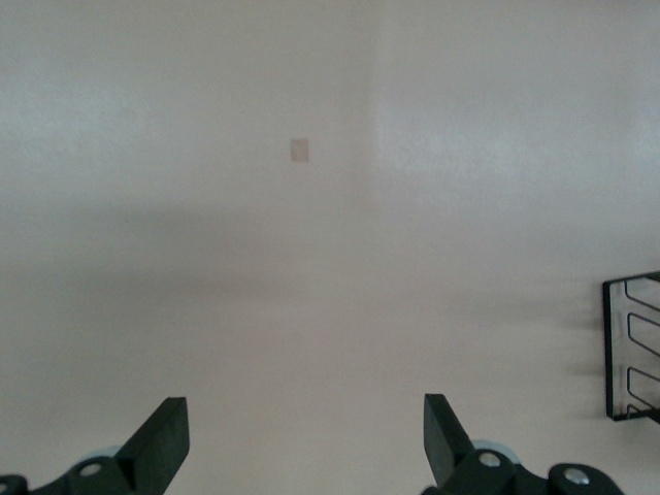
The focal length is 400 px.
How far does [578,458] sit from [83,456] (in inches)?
30.49

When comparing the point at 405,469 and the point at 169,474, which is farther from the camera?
the point at 405,469

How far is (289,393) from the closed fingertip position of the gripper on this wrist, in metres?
0.460

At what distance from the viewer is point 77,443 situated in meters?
0.598

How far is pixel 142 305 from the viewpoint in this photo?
56.2 centimetres

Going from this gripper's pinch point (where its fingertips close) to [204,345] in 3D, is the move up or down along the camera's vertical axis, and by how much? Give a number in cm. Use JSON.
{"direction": "down", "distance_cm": 7.4}

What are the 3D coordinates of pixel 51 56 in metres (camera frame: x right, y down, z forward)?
(-0.353, -0.245, 0.495)

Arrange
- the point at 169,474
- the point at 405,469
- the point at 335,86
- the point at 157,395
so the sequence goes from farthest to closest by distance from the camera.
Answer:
the point at 405,469, the point at 157,395, the point at 335,86, the point at 169,474

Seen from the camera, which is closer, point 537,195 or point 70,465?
point 537,195

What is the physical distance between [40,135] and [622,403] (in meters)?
0.918

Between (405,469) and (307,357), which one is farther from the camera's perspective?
(405,469)

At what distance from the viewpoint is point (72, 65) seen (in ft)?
1.634

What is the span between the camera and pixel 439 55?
51.2 centimetres

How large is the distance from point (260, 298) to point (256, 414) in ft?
0.598

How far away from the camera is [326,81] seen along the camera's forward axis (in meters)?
0.513

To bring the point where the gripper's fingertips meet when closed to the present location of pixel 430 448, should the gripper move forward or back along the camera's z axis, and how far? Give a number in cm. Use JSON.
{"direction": "back", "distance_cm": 2.7}

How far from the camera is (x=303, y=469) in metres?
0.621

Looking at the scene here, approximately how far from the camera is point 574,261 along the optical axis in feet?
1.879

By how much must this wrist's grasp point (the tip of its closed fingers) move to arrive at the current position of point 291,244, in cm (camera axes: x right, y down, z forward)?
(-4.8, -7.2, 38.9)

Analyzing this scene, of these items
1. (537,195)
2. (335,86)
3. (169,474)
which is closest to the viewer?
(169,474)

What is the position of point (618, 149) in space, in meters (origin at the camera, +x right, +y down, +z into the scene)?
(0.392, -0.142, 0.544)

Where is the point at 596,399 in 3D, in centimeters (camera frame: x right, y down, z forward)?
(41.0, 23.0, 61.7)

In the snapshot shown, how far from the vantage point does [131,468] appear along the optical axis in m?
0.112

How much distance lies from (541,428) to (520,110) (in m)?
0.482

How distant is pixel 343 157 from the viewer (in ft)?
1.747

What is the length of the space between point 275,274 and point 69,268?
0.933 ft

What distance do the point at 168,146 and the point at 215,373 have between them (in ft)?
1.069
